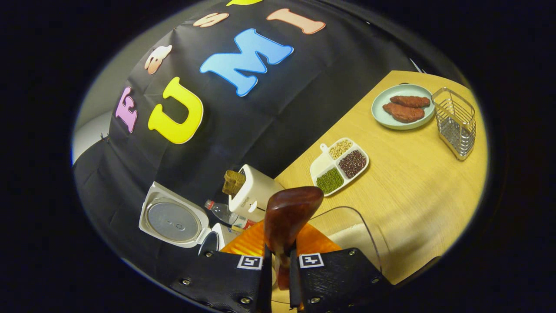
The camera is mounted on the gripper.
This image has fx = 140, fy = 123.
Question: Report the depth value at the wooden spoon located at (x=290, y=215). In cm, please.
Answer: Approximately 6.9cm.

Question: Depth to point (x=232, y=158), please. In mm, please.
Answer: It's about 607mm away.

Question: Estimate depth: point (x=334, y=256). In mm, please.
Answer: Its depth is about 60mm.

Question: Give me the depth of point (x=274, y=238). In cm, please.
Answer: Point (x=274, y=238) sits about 7.8cm away.

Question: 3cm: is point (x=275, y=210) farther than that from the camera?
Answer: yes

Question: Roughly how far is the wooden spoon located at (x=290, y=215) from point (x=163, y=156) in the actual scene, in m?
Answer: The distance is about 0.796m.

